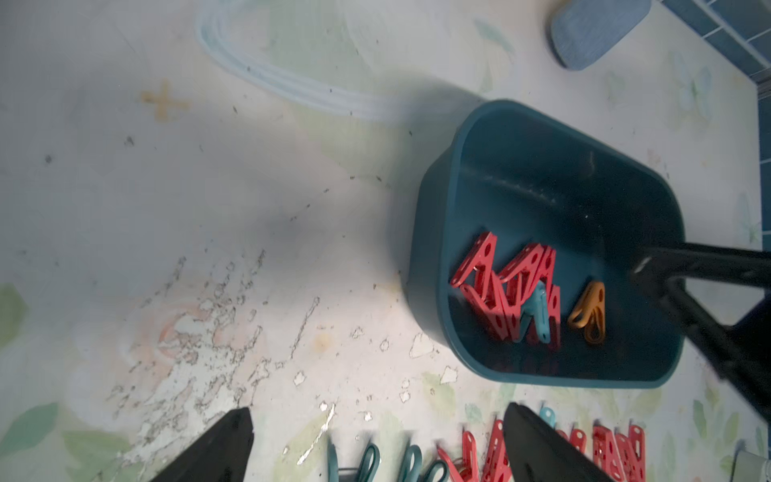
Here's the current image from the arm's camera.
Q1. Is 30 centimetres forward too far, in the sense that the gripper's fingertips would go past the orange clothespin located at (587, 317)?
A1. yes

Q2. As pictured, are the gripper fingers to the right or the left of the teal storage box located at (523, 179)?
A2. left

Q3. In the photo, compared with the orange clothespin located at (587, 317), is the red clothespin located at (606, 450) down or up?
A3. down

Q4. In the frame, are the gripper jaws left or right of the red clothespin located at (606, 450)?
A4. left

